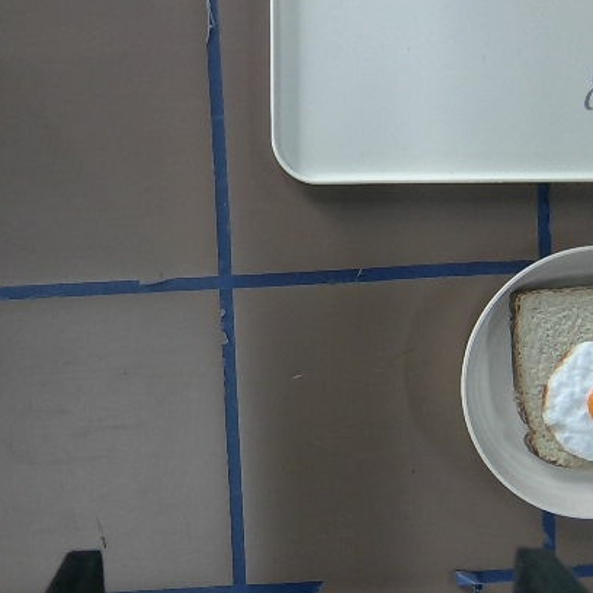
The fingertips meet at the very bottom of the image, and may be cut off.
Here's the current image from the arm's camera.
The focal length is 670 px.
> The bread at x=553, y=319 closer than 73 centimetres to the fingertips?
Yes
